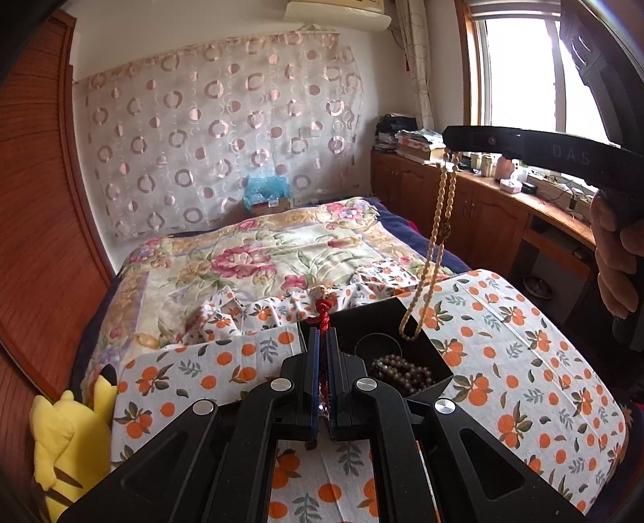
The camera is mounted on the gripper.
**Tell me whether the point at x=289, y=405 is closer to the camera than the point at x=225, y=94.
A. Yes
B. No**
A

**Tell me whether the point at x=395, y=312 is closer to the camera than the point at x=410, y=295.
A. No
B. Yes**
B

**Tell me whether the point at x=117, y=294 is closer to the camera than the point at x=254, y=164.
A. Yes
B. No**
A

